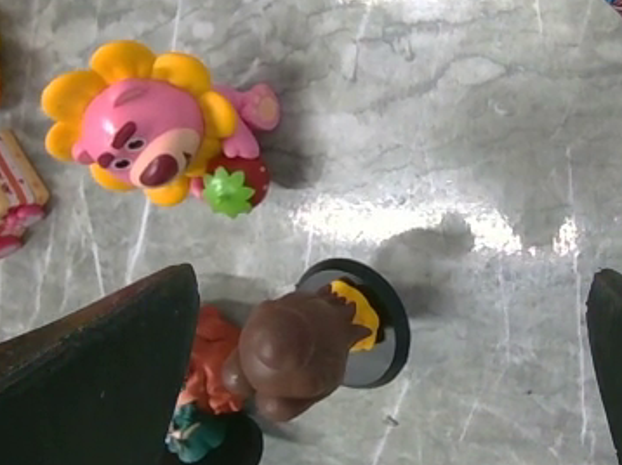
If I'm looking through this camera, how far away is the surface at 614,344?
12.3cm.

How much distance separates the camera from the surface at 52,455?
10.0cm.

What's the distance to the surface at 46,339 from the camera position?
10.9cm.

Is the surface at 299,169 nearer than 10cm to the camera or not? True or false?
False.

